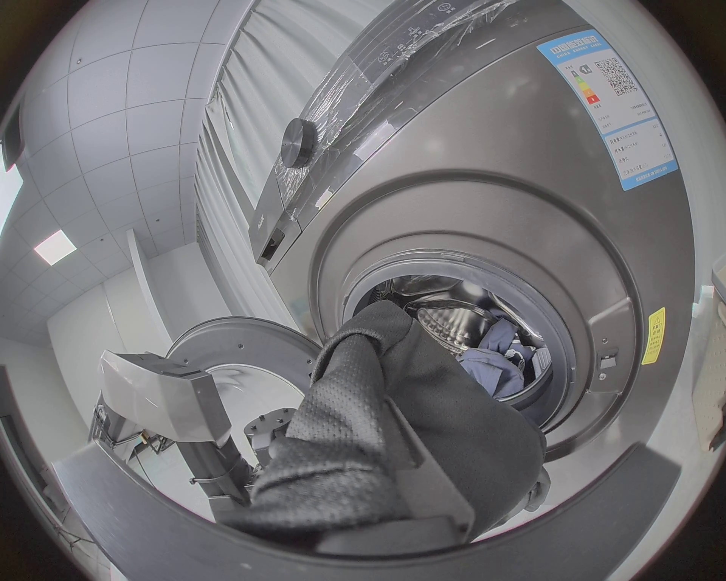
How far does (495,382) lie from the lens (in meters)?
0.28

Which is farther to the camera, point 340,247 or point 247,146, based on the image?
point 247,146

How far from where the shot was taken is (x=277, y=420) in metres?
0.15

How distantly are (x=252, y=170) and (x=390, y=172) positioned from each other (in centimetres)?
143.5

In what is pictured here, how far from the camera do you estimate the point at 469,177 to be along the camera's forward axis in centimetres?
12.0

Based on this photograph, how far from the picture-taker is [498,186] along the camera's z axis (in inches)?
4.36

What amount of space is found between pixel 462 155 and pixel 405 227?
3.18 inches

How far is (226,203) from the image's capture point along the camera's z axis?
4.428ft

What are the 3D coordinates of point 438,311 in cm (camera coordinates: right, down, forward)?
(22.3, 6.5, 55.5)

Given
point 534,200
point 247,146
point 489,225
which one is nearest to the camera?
point 534,200

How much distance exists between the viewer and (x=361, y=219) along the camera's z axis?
0.675 ft

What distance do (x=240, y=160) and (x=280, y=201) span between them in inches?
56.49

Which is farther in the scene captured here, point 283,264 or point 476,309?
point 476,309

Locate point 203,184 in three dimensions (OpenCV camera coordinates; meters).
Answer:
(-1.772, -1.174, 1.643)

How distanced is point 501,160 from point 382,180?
97mm

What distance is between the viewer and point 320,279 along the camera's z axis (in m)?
0.30

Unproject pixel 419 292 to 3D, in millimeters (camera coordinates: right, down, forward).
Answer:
(161, 8, 550)

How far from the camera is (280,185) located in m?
0.25

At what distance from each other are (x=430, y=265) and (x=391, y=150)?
0.10 meters

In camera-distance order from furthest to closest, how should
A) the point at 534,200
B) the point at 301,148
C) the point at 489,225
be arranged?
1. the point at 301,148
2. the point at 489,225
3. the point at 534,200

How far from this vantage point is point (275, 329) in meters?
0.33

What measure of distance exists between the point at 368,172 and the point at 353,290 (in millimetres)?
144
